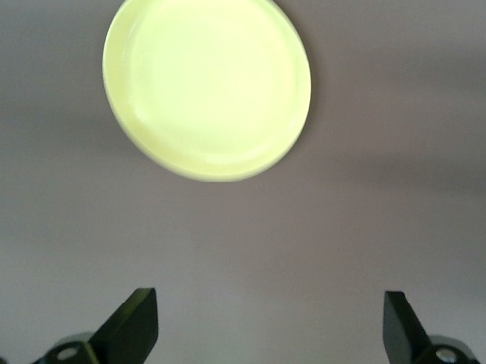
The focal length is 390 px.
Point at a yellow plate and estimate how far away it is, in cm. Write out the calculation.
Pixel: (208, 73)
Opposite edges: (104, 75), (309, 75)
Size in pixels = 309 - 104 = 205 px
Actual size ≈ 18.4 cm
Distance = focal length * actual size / size in pixels = 390 * 18.4 / 205 = 35.0 cm
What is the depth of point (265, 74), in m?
0.342
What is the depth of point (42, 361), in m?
0.104
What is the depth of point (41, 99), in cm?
37.6
